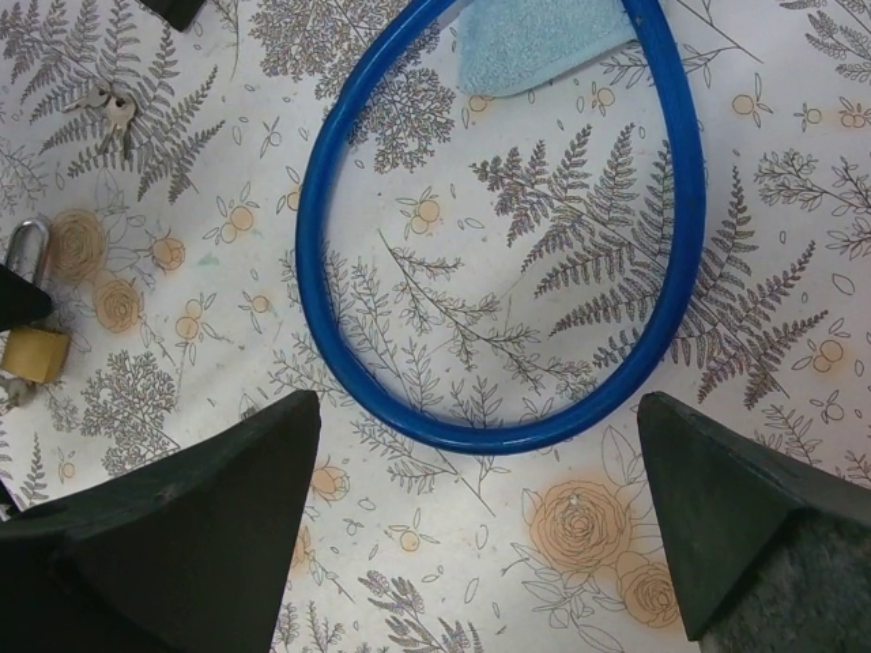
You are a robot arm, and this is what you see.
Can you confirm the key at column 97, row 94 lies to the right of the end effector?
No.
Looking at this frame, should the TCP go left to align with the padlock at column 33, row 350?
Yes.
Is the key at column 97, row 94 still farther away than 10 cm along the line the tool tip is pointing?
Yes.
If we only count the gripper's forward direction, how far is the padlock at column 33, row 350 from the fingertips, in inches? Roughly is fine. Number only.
4
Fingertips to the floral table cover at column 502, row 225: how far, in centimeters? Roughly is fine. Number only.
13
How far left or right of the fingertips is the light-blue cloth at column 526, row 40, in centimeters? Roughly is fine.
2 right
